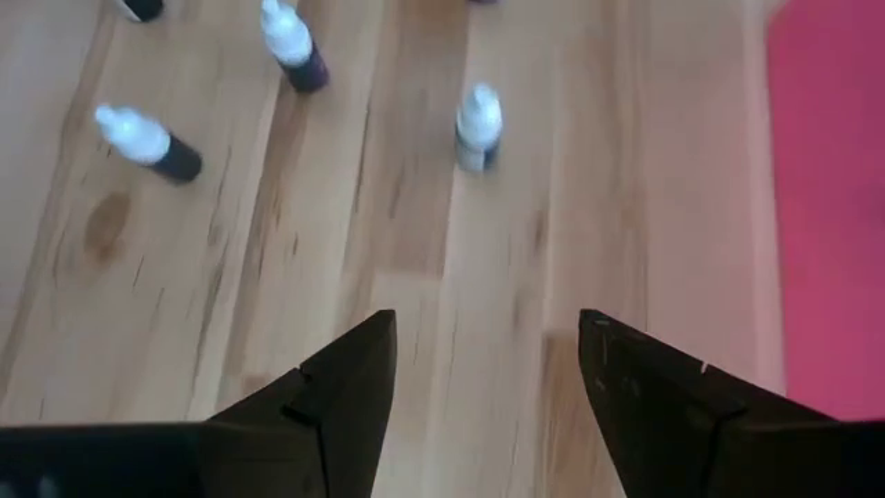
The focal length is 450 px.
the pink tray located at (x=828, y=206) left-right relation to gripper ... right
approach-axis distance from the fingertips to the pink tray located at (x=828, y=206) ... 4in
